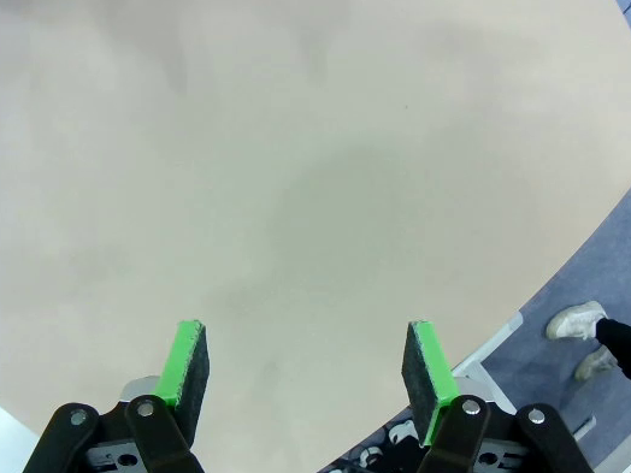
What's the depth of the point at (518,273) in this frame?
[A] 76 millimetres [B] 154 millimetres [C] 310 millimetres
C
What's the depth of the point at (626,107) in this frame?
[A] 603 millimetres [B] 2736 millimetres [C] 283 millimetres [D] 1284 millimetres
C
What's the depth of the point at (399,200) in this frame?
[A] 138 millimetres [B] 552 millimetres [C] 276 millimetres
C
